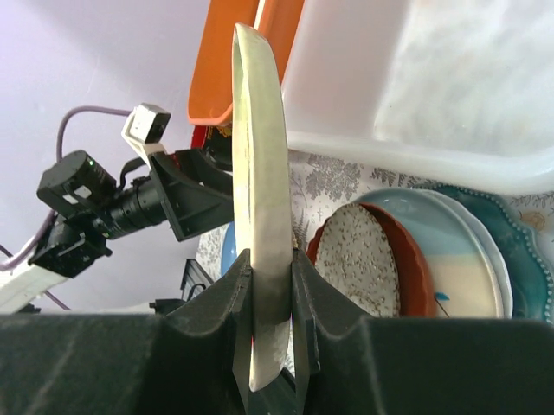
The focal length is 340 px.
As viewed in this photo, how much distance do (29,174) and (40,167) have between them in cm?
2.6

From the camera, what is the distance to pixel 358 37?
1.289ft

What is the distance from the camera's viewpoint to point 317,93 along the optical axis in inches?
15.27

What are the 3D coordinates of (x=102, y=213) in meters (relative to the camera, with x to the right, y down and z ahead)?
(-0.210, 0.003, 0.406)

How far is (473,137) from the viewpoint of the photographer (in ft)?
1.011

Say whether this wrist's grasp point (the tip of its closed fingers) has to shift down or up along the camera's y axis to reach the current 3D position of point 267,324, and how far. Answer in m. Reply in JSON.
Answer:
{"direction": "down", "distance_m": 0.021}

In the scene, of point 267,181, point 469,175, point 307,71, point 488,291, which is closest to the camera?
point 267,181

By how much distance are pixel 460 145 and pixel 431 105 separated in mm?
64

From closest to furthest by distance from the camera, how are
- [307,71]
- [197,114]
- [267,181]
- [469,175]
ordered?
[267,181] < [469,175] < [307,71] < [197,114]

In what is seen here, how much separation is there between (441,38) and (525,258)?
248mm

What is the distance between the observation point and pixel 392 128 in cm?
39.7

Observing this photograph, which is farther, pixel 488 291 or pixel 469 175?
pixel 488 291

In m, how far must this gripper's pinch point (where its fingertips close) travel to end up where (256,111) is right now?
0.063

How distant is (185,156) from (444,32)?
334mm

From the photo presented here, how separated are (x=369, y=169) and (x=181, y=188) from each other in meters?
0.227

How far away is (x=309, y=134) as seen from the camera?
0.328 meters

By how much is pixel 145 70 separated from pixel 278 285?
0.862 meters

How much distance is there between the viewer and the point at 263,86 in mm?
123

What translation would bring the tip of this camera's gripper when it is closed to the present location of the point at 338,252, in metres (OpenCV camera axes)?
(0.063, 0.022, 0.193)

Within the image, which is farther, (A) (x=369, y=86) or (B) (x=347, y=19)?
(A) (x=369, y=86)

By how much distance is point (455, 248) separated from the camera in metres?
0.250

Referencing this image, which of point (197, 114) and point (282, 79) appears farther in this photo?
point (197, 114)

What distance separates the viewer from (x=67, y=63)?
0.757 metres

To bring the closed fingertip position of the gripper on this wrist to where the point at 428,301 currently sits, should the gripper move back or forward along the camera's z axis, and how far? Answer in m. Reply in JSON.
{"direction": "forward", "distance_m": 0.085}

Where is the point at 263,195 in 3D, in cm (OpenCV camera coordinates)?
(-0.5, -0.5, 11.4)

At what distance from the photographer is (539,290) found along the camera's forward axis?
0.229 meters

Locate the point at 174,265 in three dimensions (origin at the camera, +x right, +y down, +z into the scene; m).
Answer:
(-0.293, 0.155, 0.968)
